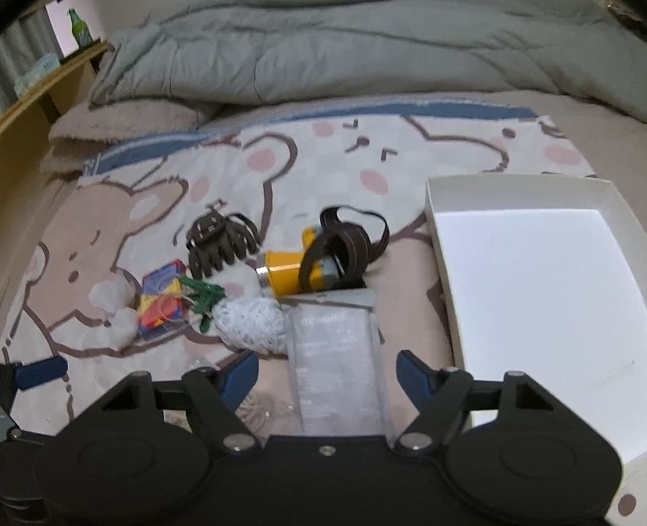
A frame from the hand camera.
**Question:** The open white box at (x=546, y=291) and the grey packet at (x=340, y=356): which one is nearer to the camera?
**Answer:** The grey packet.

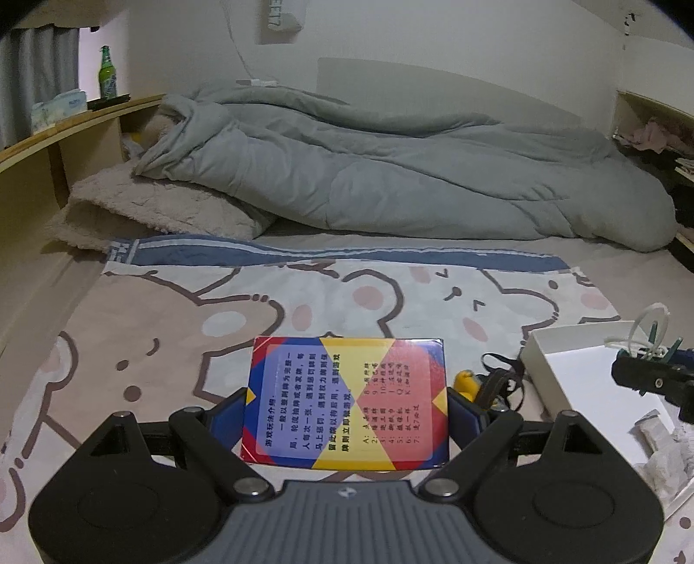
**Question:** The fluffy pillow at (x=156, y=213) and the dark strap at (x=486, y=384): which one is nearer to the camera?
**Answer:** The dark strap.

